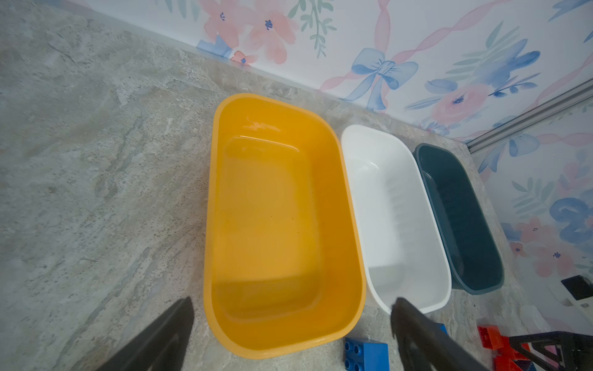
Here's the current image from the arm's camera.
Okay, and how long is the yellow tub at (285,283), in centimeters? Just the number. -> 24.6
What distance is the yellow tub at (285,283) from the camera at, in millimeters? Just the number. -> 248
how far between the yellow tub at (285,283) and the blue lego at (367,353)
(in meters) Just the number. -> 0.117
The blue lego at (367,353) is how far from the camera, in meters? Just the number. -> 0.236
